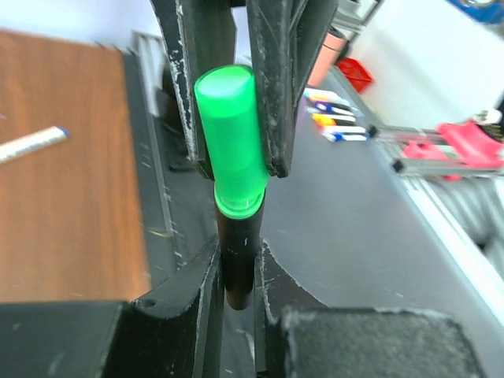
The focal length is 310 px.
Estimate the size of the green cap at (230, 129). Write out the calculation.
Physical size ≈ 4.6 cm
Endpoints: (221, 68), (244, 218)
Size in the image = √((244 − 221)² + (218 − 68)²) = 152 px
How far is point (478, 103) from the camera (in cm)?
196.2
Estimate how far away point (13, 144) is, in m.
0.398
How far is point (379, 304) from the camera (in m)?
0.441
